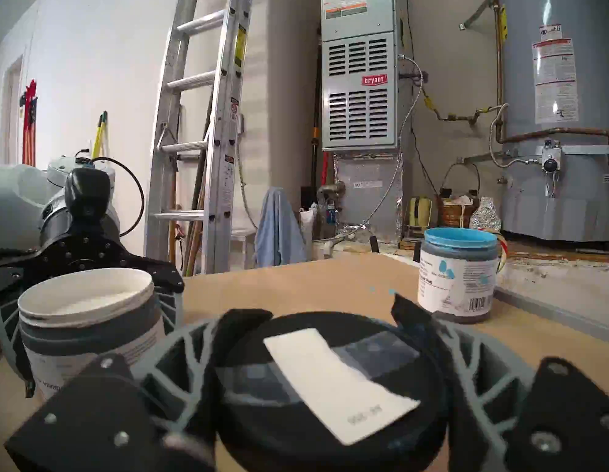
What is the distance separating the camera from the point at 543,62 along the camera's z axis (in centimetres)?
107.3

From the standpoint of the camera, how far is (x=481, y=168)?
5.261 ft

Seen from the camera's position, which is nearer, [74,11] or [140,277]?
[140,277]

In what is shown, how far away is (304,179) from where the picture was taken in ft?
5.999

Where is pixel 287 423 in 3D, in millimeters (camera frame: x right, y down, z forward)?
(-5, 47, 71)

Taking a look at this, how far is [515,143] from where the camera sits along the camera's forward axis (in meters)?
1.267

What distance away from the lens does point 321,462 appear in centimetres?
6.2

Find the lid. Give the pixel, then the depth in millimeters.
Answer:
(325, 395), 79 millimeters

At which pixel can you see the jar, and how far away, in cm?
(88, 331), 11.9 cm

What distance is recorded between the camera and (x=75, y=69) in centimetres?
215.5

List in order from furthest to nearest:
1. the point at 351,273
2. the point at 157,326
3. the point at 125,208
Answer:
the point at 125,208
the point at 351,273
the point at 157,326

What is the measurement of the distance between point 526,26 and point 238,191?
1.625m

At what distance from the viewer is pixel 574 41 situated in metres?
0.959

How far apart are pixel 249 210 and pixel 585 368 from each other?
150.1cm

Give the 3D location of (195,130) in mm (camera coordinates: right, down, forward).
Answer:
(-609, -586, 1634)

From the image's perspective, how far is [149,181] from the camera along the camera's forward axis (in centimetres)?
135.5

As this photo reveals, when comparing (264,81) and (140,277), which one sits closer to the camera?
(140,277)

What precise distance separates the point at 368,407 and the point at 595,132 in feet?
5.116

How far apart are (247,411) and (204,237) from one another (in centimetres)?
120.9
